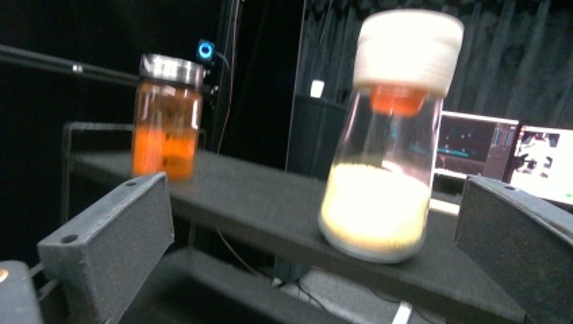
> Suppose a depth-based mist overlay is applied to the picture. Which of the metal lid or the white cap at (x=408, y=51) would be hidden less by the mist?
The white cap.
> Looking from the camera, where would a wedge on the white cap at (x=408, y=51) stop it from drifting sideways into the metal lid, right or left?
Left.
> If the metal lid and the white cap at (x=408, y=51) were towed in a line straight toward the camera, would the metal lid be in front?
No.
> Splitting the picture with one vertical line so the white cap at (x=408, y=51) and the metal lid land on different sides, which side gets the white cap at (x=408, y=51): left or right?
Right.
